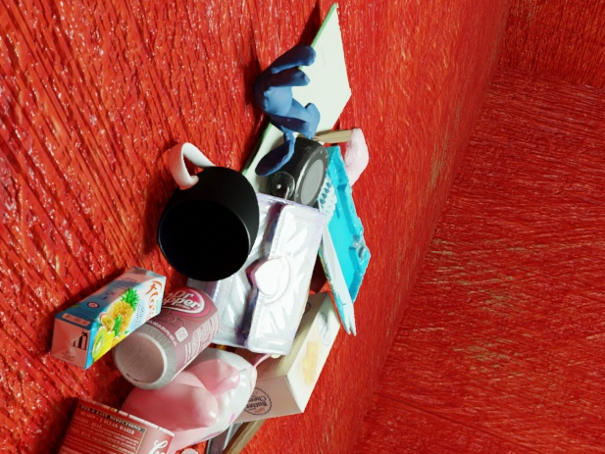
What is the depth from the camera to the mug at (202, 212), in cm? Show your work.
Edges: (193, 145), (193, 279)
Actual span parallel to the image plane ≈ 12.0 cm
Span in pixels = 279 − 145 = 134 px
Focal length ≈ 900 px
Depth = focal length × actual span ÷ span in pixels = 900 × 12.0 ÷ 134 = 80.6 cm
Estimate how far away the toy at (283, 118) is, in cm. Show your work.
Edges: (308, 45), (259, 175)
Actual span parallel to the image plane ≈ 14.4 cm
Span in pixels = √((308 − 259)² + (175 − 45)²) = 139 px
Depth = focal length × actual span ÷ span in pixels = 900 × 14.4 ÷ 139 = 93.2 cm
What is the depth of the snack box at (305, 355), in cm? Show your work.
Edges: (323, 292), (268, 418)
Actual span parallel to the image plane ≈ 17.5 cm
Span in pixels = √((323 − 268)² + (418 − 292)²) = 137 px
Depth = focal length × actual span ÷ span in pixels = 900 × 17.5 ÷ 137 = 115.0 cm
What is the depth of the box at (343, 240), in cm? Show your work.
Edges: (332, 146), (353, 334)
Actual span parallel to the image plane ≈ 24.6 cm
Span in pixels = √((353 − 332)² + (334 − 146)²) = 189 px
Depth = focal length × actual span ÷ span in pixels = 900 × 24.6 ÷ 189 = 117.1 cm
